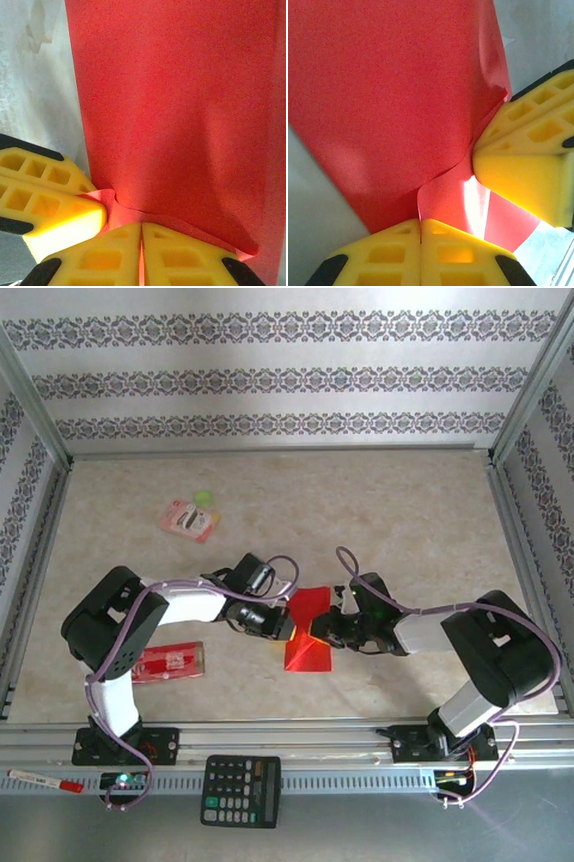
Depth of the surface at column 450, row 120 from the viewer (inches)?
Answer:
Around 3.8 inches.
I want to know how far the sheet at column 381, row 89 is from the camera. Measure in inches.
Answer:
It's about 2.9 inches away.
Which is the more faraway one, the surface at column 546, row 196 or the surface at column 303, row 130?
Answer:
The farther one is the surface at column 546, row 196.
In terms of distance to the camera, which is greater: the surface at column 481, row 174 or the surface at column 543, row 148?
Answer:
The surface at column 481, row 174 is the farther one.
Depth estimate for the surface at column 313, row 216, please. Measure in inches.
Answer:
That's 2.6 inches.
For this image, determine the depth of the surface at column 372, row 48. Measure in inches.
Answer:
It's roughly 2.8 inches from the lens.
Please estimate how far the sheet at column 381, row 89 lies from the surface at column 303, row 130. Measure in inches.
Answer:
Close to 1.0 inches.
